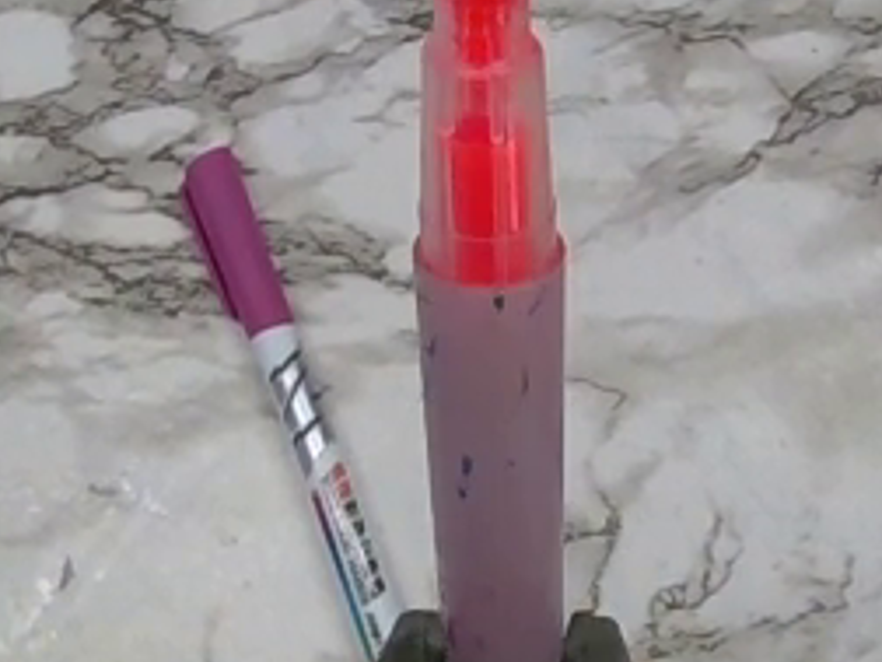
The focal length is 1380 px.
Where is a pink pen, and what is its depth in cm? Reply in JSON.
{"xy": [491, 253], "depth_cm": 9.5}
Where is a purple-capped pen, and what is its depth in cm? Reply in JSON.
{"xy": [218, 208], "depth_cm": 30.0}
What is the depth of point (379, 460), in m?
0.308
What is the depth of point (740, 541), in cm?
31.6
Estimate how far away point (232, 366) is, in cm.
30.6
